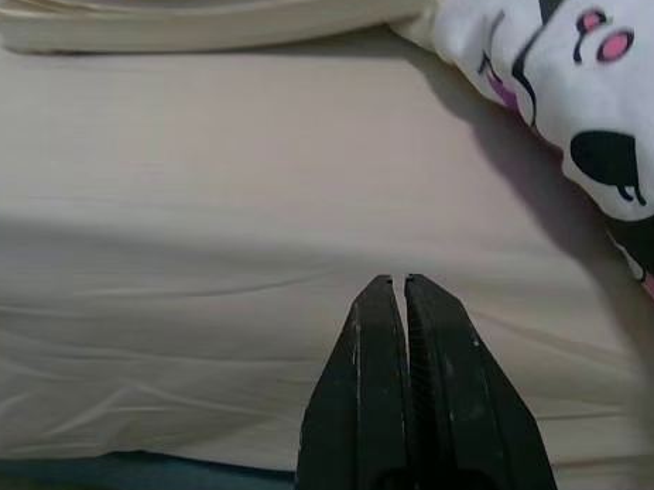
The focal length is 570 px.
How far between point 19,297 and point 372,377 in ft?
0.72

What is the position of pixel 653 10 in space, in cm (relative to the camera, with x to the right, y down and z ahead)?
(9.4, -6.7, 15.8)

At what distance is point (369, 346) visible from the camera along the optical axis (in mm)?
83

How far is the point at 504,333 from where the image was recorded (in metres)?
0.22

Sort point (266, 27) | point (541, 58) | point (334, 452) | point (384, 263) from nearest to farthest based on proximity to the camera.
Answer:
point (334, 452) → point (541, 58) → point (384, 263) → point (266, 27)

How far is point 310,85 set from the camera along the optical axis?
249 millimetres

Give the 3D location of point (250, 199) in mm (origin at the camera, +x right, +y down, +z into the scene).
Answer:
(-29, -17, 220)

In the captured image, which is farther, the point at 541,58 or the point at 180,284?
the point at 180,284

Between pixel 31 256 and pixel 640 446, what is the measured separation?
0.842ft

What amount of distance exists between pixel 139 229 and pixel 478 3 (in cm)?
15.5

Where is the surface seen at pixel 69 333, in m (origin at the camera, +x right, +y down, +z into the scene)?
(-0.115, 0.040, 0.263)

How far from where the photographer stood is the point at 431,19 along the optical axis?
0.24 m

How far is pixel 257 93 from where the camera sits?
9.73 inches

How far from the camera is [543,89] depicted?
181 mm

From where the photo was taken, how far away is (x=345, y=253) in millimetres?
217

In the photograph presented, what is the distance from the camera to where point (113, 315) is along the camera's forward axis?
249 mm

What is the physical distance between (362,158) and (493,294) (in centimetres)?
7.3

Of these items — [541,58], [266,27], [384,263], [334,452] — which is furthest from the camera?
[266,27]

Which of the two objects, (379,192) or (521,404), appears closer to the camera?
(521,404)

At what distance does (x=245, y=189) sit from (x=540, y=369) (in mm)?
133

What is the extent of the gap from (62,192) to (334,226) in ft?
0.35

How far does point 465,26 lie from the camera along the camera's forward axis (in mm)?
215
